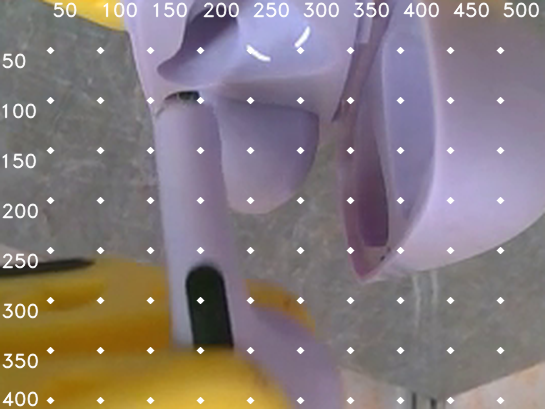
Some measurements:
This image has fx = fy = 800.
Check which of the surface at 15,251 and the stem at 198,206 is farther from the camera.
The surface at 15,251
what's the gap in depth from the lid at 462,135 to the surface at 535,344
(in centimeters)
62.7 centimetres
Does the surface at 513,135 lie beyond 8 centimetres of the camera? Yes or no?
No
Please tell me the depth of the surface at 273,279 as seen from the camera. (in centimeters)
63.5 centimetres
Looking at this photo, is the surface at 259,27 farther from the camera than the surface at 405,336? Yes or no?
No
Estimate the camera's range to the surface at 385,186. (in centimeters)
7.8 centimetres
